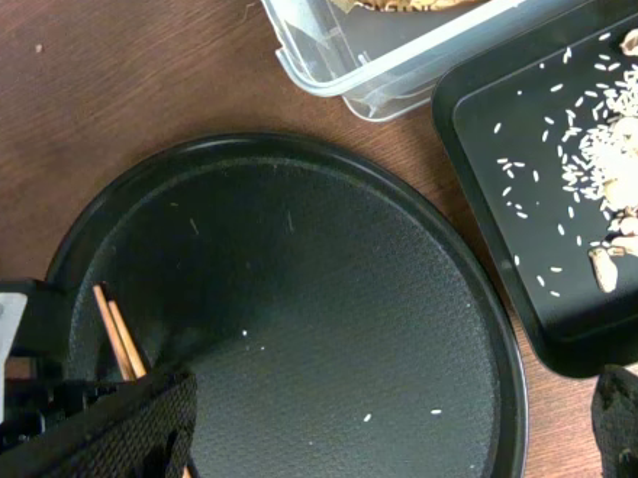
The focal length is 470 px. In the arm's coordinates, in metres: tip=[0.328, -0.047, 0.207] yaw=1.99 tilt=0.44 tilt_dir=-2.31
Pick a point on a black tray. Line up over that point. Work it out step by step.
Black tray: at (590, 328)
Spot straight below the gripper: (454, 261)
Gap right in the image: about 0.083 m
Gap up in the image: about -0.039 m
Image right, in the arm's axes = (cos(yaw), sin(yaw)) = (cos(1.99), sin(1.99)) = (-0.407, 0.913)
Image up, in the arm's axes = (-sin(yaw), cos(yaw)) = (-0.913, -0.407)
Move = gap right * image right + gap up * image up = 0.083 * (-0.407, 0.913) + (-0.039) * (-0.913, -0.407) = (0.002, 0.092) m
Target = tip + move = (0.328, -0.047) + (0.002, 0.092) = (0.330, 0.045) m
Distance to move = sqrt(0.002^2 + 0.092^2) = 0.092 m
Lined up to begin with (within 0.02 m)? 0.092 >= 0.02, so no
